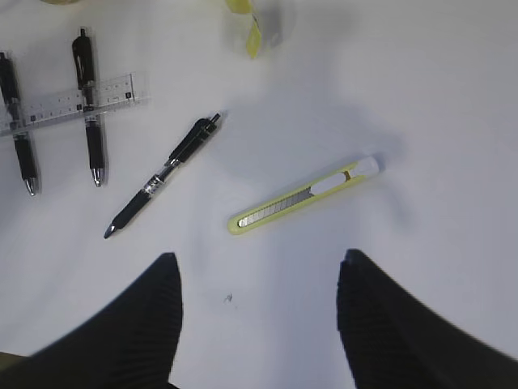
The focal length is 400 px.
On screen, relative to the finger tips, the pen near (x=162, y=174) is higher.
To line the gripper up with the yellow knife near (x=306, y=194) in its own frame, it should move 4 centimetres to the right and 6 centimetres down.
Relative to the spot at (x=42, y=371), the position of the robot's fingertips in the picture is higher.
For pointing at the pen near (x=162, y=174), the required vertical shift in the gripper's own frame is down.
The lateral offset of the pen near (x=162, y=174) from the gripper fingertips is 8 centimetres to the left.
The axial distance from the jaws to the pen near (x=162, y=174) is 21 centimetres.
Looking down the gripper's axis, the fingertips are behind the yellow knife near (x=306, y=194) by 17 centimetres.
